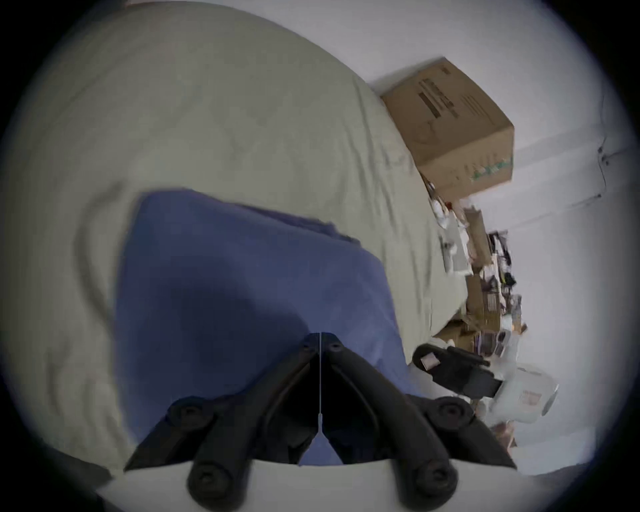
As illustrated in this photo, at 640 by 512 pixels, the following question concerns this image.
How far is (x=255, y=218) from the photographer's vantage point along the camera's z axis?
0.135 metres

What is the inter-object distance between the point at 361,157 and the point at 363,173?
0.039m

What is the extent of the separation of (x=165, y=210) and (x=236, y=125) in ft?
0.378

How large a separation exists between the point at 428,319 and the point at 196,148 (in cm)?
44.9

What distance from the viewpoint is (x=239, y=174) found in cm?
14.1

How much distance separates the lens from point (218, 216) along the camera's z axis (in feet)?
0.387

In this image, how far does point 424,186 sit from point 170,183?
0.773 metres

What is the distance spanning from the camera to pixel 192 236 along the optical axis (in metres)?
0.104

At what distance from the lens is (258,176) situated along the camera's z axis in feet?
0.502

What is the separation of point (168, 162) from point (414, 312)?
0.377 metres

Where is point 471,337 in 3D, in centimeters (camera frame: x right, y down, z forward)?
(97.3, 52.1, 89.6)

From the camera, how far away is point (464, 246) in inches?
27.87

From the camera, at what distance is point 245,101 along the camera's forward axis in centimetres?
16.0

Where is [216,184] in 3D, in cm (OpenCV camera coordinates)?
(-8.0, -5.6, 12.6)

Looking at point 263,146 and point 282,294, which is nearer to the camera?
point 282,294

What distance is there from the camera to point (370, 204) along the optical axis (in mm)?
271

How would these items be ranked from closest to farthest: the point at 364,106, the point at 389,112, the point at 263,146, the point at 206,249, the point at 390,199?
the point at 206,249
the point at 263,146
the point at 390,199
the point at 364,106
the point at 389,112

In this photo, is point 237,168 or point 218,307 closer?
point 218,307

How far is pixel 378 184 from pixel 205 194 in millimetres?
282

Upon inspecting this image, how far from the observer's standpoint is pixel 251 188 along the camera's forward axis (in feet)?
0.478

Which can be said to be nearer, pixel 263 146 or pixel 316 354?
pixel 316 354

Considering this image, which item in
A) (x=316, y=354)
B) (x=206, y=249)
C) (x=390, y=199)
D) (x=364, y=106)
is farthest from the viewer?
(x=364, y=106)

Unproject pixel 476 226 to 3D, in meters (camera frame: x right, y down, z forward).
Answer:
(1.316, -0.256, 1.237)
